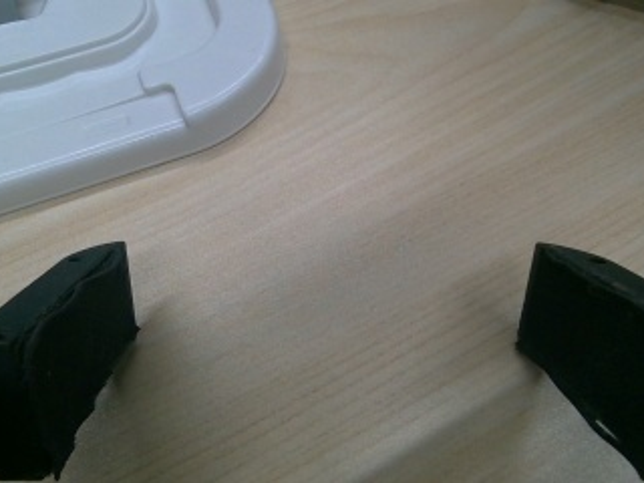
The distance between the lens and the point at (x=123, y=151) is 110 mm.
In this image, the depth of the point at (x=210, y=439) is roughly 88 mm.
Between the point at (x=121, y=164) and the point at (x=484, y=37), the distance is 123 mm.
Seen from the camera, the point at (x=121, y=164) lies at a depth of 112 mm.
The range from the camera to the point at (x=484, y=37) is 149 mm.
